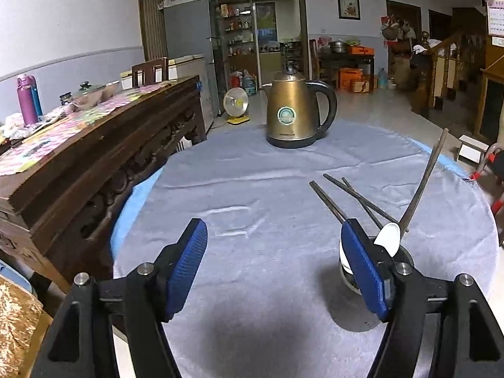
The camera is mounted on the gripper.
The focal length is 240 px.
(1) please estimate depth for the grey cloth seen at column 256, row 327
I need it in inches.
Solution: 9.4in.
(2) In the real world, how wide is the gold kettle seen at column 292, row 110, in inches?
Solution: 8.2in.
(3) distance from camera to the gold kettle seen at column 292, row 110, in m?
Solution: 0.648m.
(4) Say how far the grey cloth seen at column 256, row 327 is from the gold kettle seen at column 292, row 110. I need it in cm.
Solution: 54.4cm.
